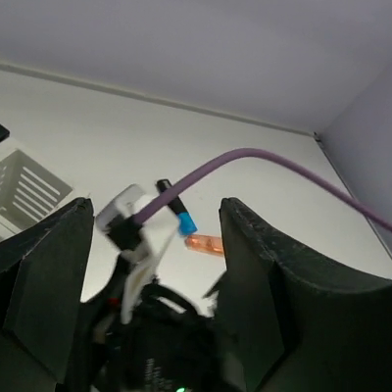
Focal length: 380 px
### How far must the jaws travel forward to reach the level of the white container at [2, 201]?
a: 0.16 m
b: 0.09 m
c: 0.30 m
a

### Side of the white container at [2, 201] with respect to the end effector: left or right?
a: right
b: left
b

